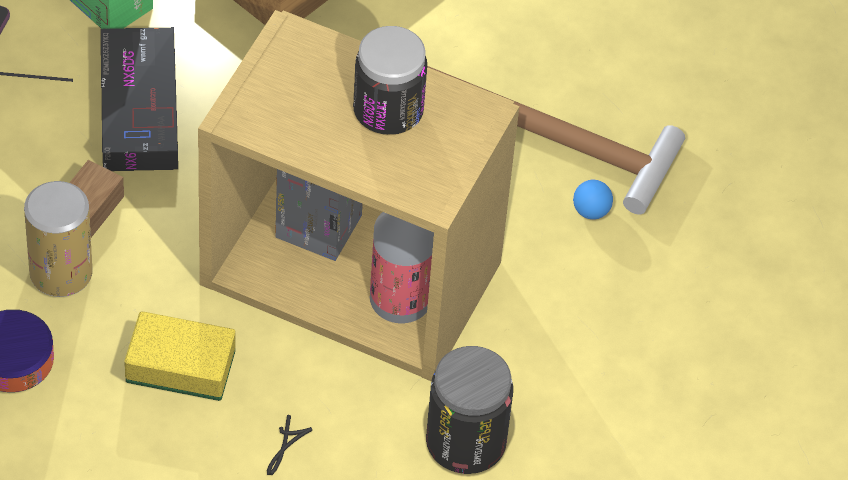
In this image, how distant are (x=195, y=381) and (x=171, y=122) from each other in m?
0.332

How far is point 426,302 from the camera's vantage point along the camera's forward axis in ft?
11.234

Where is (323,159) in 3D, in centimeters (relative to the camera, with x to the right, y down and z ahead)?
(-9.9, -7.9, 323.3)

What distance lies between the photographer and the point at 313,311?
11.273 ft

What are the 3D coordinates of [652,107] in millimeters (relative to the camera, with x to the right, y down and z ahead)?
(252, -146, 3636)

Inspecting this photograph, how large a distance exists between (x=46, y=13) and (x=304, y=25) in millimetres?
455

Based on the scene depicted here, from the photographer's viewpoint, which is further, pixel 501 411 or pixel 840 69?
pixel 840 69

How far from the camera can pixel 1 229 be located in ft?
11.467

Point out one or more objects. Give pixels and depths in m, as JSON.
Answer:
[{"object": "sponge", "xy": [180, 356], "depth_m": 3.364}]

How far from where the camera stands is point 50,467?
3.325 m

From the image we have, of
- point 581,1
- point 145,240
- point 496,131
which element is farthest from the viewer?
point 581,1

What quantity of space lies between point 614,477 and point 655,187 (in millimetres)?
361

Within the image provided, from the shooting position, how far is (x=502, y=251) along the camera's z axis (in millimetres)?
3511

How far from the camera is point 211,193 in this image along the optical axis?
10.915 feet

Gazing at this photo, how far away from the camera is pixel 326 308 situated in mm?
3439

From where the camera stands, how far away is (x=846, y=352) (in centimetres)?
345.6

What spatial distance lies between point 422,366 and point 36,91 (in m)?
0.557
